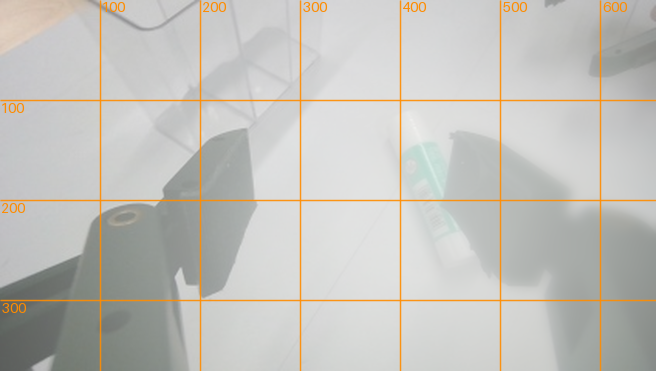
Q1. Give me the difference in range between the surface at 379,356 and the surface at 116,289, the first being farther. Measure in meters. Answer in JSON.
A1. {"estimate_m": 0.114}

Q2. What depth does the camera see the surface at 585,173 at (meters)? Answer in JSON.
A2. {"estimate_m": 0.229}

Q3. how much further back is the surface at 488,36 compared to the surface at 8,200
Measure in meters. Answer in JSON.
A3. {"estimate_m": 0.089}

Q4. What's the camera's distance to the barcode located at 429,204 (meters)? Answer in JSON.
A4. {"estimate_m": 0.190}

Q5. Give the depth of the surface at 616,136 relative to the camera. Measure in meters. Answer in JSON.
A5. {"estimate_m": 0.246}

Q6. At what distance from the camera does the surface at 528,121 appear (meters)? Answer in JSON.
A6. {"estimate_m": 0.248}

